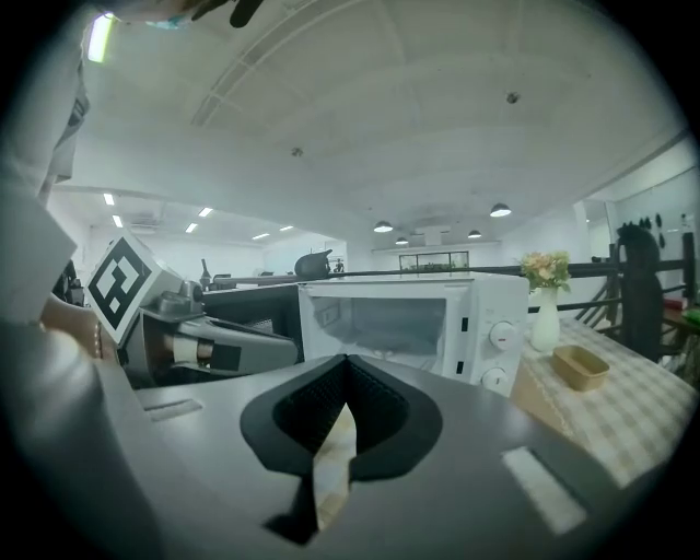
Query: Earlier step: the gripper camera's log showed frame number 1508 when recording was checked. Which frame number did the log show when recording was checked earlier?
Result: Frame 1508
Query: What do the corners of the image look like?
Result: Dark, with heavy vignetting
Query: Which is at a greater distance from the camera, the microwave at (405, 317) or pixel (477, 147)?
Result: pixel (477, 147)
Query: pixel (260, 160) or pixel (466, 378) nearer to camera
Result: pixel (466, 378)
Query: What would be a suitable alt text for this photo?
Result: Fisheye view from a gripper facing a white microwave beside a table with a checked cloth and a vase of flowers.
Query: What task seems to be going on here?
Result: A gripper seems to be being used at a microwave, perhaps to open it or put something in or take something out.
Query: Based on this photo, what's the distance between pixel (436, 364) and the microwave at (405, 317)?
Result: about 223 mm
